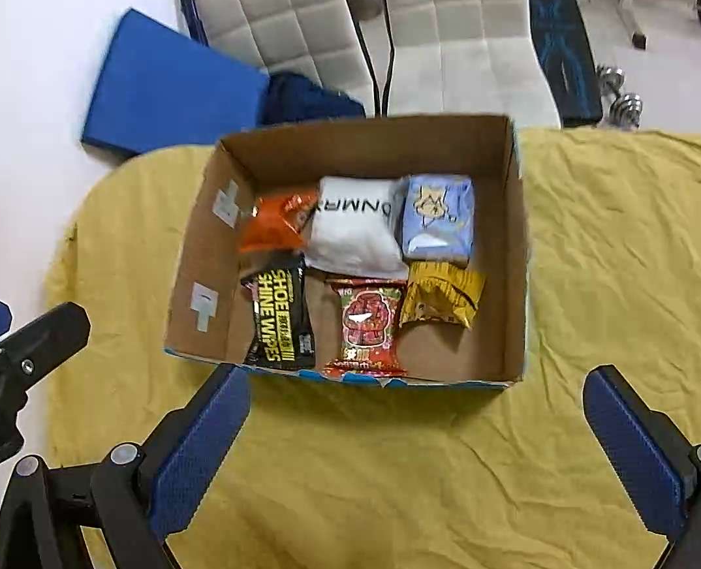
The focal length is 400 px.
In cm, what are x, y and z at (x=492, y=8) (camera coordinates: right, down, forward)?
(35.1, -73.2, 83.2)

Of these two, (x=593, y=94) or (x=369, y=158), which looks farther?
(x=593, y=94)

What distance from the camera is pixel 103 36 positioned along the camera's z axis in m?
0.579

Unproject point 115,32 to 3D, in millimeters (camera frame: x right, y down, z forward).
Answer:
(-500, -479, 590)

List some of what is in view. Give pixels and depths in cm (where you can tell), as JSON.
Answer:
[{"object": "red snack bag", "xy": [368, 329], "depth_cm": 39.7}, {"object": "yellow bag", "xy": [442, 299], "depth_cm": 36.8}, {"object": "open cardboard box", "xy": [517, 260]}, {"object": "yellow cloth", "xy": [647, 280], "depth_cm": 35.3}]

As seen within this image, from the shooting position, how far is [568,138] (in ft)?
1.400

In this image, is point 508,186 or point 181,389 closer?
point 508,186

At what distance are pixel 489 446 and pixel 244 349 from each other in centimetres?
29.2

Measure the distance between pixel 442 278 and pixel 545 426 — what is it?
0.181m

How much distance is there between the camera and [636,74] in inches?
47.46

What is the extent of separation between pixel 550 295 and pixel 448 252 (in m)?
0.120

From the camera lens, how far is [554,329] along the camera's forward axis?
0.373 m

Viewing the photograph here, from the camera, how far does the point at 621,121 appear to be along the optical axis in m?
1.114

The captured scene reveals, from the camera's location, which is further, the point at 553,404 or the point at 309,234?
the point at 309,234

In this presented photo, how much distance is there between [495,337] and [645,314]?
17.3 centimetres

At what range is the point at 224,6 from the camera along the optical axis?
2.526 ft

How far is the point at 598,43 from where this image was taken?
4.286ft

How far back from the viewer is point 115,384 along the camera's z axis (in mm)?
504
